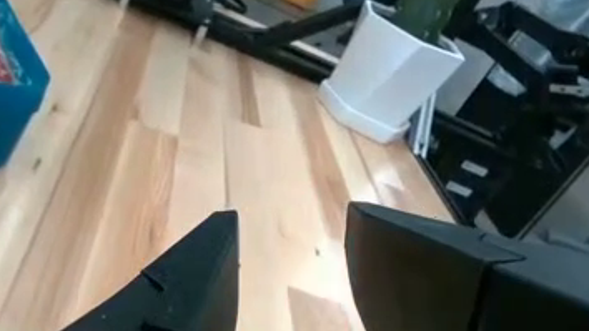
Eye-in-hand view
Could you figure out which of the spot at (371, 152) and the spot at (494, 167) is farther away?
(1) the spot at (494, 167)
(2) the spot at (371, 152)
(1)
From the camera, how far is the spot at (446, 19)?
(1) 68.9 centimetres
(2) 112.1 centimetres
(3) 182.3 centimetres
(1)
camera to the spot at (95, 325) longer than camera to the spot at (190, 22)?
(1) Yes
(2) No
(2)
